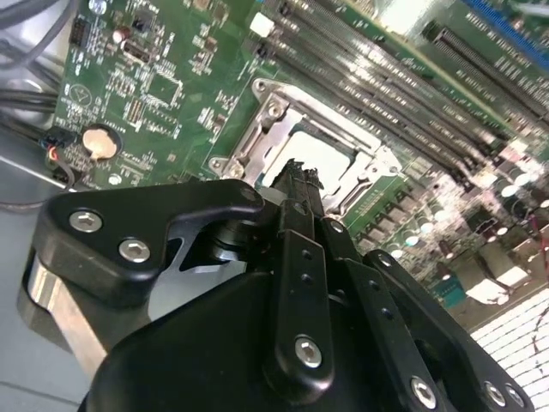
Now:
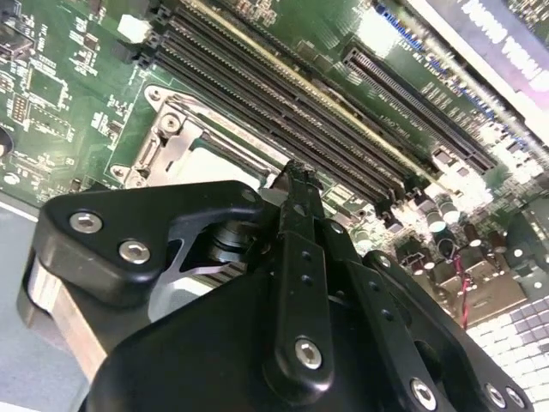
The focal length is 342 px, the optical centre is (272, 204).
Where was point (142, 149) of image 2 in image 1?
[243, 139]
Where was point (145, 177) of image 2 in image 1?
[243, 165]
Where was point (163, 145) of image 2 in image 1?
[264, 133]
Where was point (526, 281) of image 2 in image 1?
out of view
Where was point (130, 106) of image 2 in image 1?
[236, 99]
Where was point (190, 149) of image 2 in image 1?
[290, 134]
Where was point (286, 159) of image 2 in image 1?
[372, 138]
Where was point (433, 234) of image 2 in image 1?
[504, 200]
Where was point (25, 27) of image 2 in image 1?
[155, 37]
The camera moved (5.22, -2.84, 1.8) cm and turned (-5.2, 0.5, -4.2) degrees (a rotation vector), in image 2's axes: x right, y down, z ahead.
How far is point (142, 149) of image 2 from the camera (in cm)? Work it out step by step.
Match in image 1: (243, 139)
Lens distortion: small
Corrected for the turn = (243, 139) rotated by (5.2, -0.5, 4.2) degrees = (245, 104)
Shift in x = 245 − 142 = 103 px
Pixels from centre = 245 − 272 = -27 px
Depth = (focal length × move right − pixels from centre × move ahead) ÷ shift = (342 × 5.22 − (-27) × 1.8) ÷ 103 = (1785.24 − (-48.6)) ÷ 103 = 1833.84 ÷ 103 = 17.8 cm
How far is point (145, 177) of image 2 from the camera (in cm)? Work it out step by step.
Match in image 1: (243, 165)
Lens distortion: small
Corrected for the turn = (243, 165) rotated by (5.2, -0.5, 4.2) degrees = (244, 131)
Shift in x = 244 − 145 = 99 px
Pixels from centre = 244 − 272 = -28 px
Depth = (focal length × move right − pixels from centre × move ahead) ÷ shift = (342 × 5.22 − (-28) × 1.8) ÷ 99 = (1785.24 − (-50.4)) ÷ 99 = 1835.64 ÷ 99 = 18.5 cm
